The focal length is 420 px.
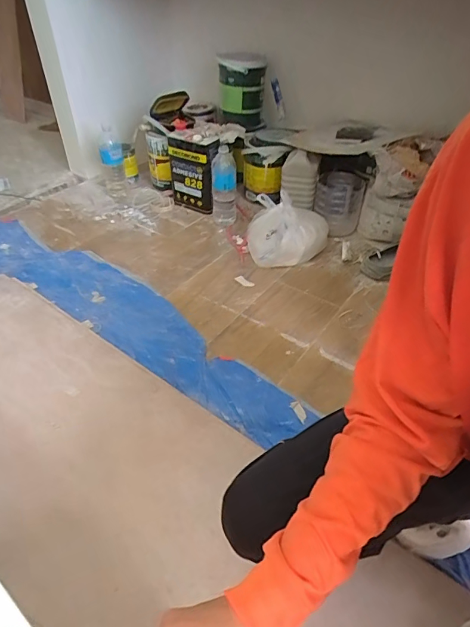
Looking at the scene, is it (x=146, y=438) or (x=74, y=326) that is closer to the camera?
(x=146, y=438)

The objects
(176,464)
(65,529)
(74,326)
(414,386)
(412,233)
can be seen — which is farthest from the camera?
(74,326)

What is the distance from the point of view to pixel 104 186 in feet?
5.276

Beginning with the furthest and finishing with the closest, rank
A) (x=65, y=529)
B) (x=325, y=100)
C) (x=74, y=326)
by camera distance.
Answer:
1. (x=325, y=100)
2. (x=74, y=326)
3. (x=65, y=529)

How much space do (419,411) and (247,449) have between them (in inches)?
17.67

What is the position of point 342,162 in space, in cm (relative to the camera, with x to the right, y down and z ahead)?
(35.5, -50.2, 138.1)

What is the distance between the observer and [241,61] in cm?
137.1

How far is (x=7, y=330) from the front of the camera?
38.29 inches

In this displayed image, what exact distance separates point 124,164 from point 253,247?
695mm

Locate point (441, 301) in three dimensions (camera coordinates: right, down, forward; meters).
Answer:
(0.145, -0.009, 0.292)

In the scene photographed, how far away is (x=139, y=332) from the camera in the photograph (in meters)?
1.011

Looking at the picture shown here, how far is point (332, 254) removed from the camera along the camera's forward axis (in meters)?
1.267

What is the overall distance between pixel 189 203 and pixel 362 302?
71.2 cm

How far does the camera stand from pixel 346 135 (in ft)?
4.192

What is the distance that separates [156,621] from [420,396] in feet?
1.467

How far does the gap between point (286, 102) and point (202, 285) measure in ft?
2.622

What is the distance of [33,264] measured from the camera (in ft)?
4.073

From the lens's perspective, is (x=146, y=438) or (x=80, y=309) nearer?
(x=146, y=438)

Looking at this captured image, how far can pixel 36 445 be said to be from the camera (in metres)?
0.749

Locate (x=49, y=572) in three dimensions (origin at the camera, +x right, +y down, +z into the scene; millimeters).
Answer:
(-264, 370, 593)

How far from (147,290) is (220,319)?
0.238 metres

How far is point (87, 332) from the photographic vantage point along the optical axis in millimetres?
979

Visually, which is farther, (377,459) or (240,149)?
(240,149)
